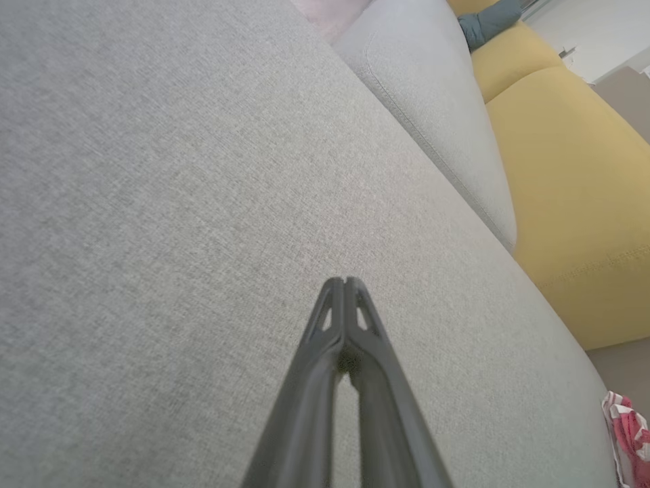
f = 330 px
### please estimate depth for the garment seen at <644, 450>
38.5 cm

### Can you measure the garment seen at <644, 450> to point <185, 363>?
58.9 cm

### How long would a straight line from point <107, 384> to point <40, 332> be?
2.7 cm

### Determine whether point <643, 302> is positioned at a distance of less than 29 cm from the camera.
no

